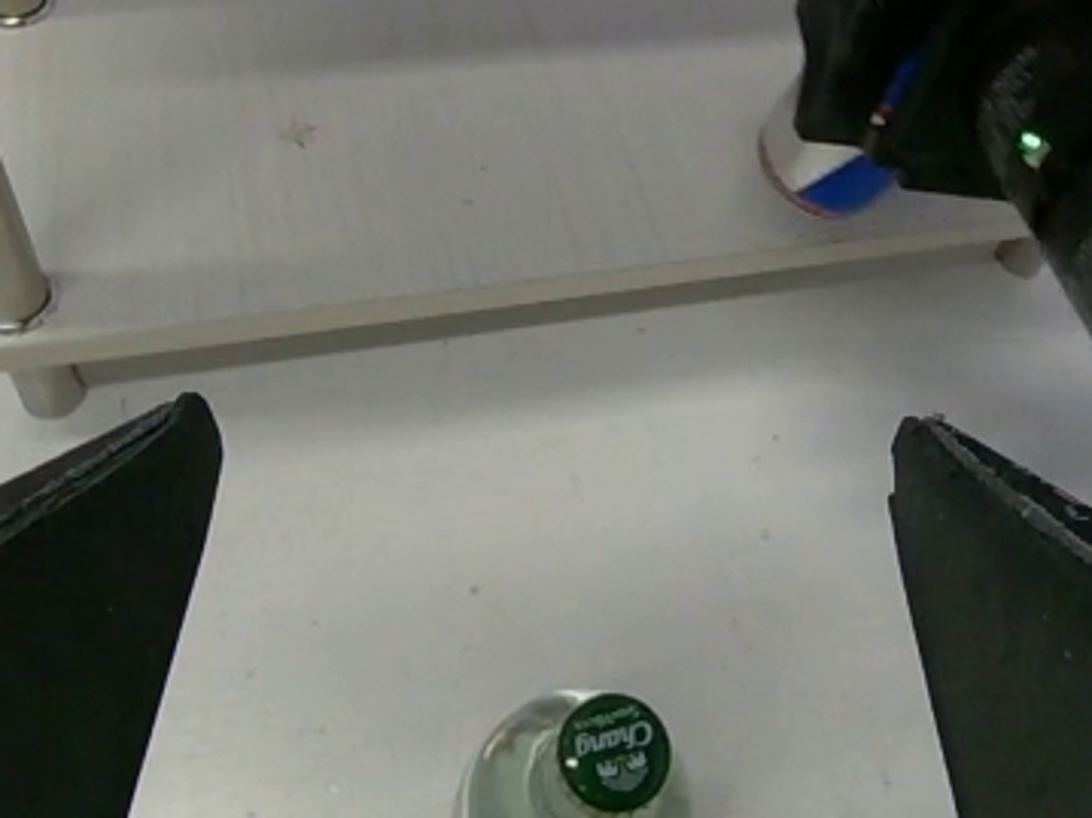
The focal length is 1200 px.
From this photo, how wide is the green cap at column 612, row 746?
1.1 in
Tell me the distance from the camera to the green cap at column 612, row 746.
10.9 in
